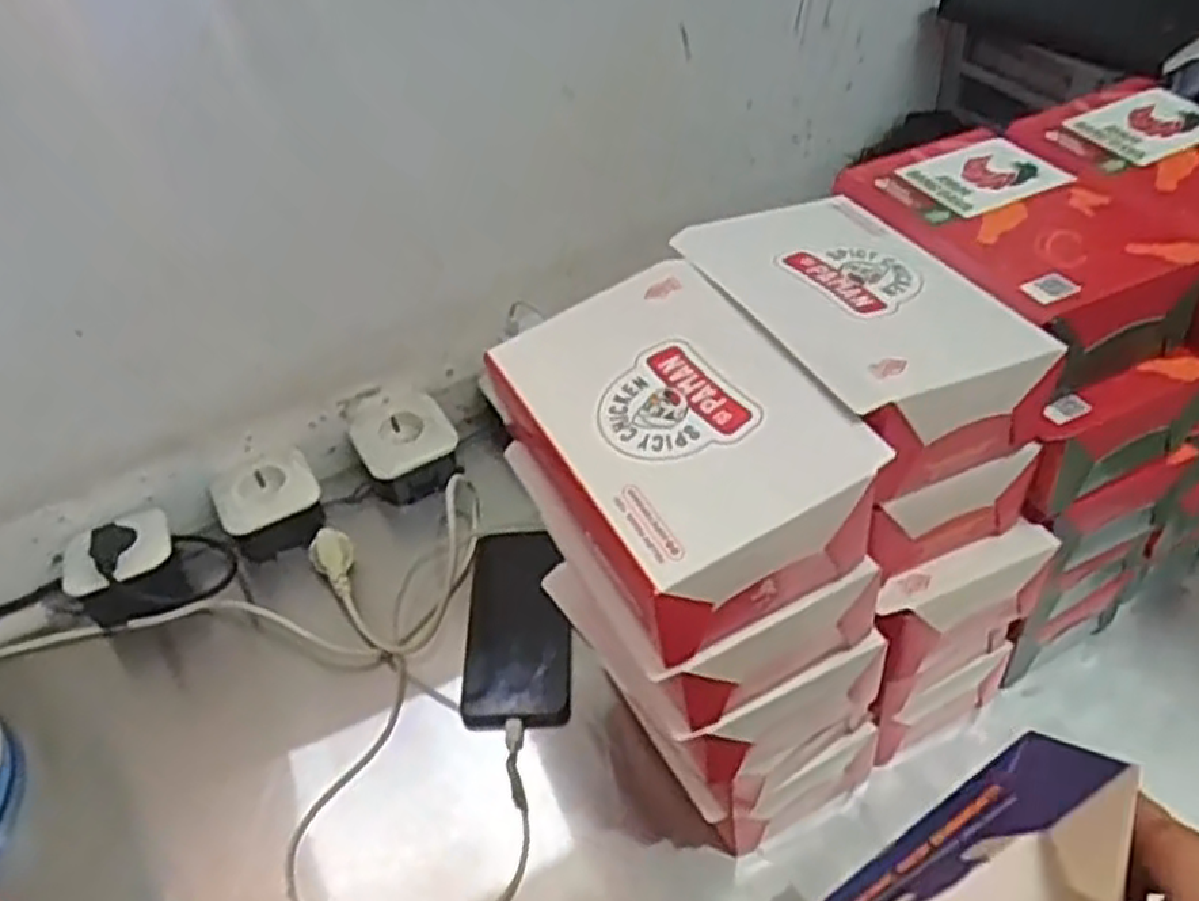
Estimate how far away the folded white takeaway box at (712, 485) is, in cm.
48.1
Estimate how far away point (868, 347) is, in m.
0.495
